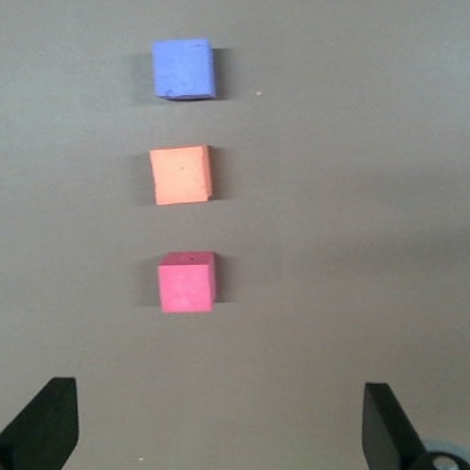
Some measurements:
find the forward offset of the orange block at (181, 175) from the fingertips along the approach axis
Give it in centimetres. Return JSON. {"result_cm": 39.8}
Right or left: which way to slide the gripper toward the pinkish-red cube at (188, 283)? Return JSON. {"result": "left"}
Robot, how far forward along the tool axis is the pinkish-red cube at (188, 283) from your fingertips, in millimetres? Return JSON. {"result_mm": 411}
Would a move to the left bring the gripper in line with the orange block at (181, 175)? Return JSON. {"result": true}
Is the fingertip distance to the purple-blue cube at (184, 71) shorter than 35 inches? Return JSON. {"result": true}
